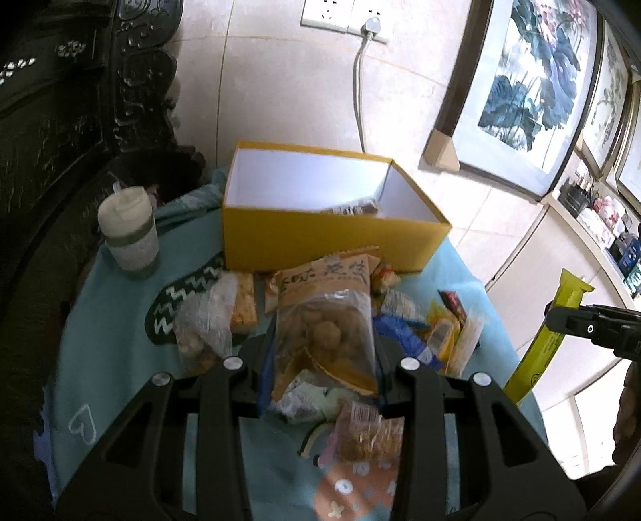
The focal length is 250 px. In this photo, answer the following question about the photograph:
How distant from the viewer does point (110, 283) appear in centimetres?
26.1

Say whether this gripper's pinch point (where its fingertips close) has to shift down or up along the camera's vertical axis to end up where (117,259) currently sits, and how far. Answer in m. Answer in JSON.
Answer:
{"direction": "up", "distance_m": 0.029}

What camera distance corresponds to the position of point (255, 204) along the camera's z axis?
19.27 inches

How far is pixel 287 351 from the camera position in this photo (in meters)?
0.09

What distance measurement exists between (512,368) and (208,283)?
0.51 m

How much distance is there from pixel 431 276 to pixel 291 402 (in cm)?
33.9

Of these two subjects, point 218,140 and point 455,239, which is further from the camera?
point 455,239

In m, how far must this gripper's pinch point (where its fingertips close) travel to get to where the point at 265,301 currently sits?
0.19

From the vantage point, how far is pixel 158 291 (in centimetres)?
29.0

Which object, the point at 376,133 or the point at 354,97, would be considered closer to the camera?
the point at 354,97

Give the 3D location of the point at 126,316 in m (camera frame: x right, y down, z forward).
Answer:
(-0.256, 0.082, 0.246)

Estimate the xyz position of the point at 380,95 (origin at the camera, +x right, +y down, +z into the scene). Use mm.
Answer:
(127, -331, 424)

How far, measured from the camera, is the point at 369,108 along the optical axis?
44.2cm

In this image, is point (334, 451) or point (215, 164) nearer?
point (334, 451)

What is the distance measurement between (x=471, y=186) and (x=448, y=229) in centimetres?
42.6

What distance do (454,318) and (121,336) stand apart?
443 millimetres

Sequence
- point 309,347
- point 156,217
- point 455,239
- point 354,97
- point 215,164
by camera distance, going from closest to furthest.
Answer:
point 309,347 < point 156,217 < point 354,97 < point 215,164 < point 455,239

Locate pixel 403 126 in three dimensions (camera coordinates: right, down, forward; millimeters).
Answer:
(190, -290, 480)

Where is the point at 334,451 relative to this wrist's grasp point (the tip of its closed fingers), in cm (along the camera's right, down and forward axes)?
(1.5, 15.5, 5.3)

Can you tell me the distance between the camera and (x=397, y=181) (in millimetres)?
474

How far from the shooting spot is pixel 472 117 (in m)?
0.44

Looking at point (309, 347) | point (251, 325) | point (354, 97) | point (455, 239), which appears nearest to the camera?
point (309, 347)

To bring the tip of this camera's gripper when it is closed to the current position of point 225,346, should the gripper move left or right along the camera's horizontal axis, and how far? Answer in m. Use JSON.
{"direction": "left", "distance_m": 0.090}

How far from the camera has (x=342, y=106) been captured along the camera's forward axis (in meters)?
0.43

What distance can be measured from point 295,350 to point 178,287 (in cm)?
28.5

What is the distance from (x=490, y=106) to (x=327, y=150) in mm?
439

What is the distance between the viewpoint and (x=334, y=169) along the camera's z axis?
486 mm
